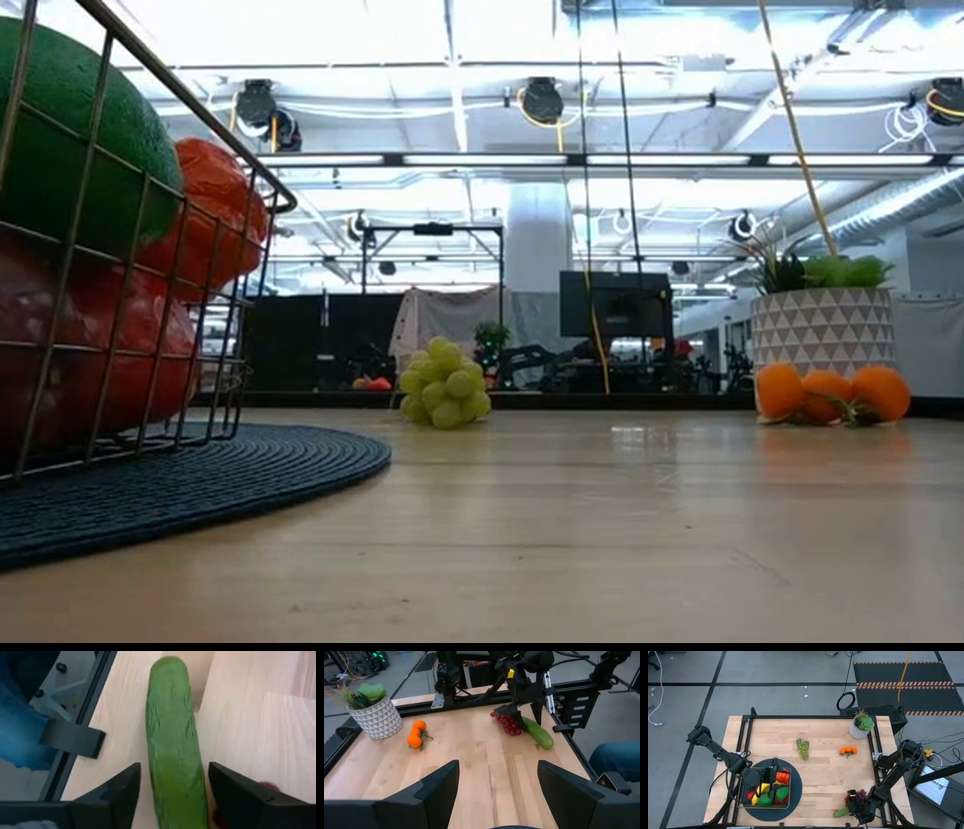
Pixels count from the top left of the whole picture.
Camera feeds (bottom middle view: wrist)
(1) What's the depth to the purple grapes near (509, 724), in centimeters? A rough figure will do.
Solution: It's 50 cm away.
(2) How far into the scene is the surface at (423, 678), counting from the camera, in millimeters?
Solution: It's about 3339 mm away.
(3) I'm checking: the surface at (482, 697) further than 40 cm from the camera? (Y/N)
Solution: Y
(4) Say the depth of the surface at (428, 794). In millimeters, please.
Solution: That's 63 mm.
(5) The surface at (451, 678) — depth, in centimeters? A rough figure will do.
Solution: The surface at (451, 678) sits about 57 cm away.
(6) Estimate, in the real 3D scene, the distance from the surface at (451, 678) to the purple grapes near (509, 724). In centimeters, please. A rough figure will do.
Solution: My estimate is 27 cm.
